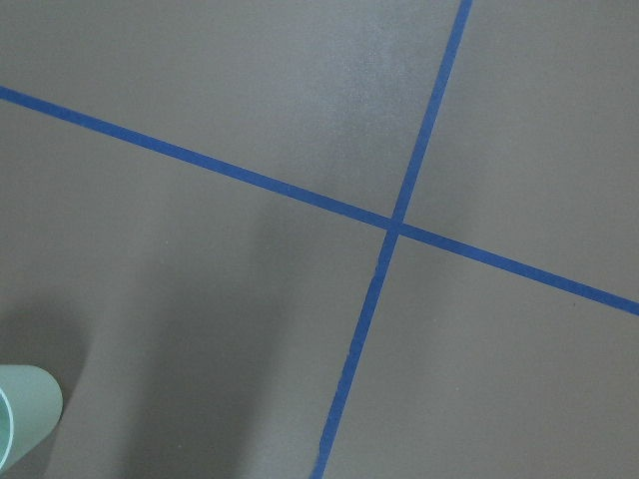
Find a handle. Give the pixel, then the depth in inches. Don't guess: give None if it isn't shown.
None
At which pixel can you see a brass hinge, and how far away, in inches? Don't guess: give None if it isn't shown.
None
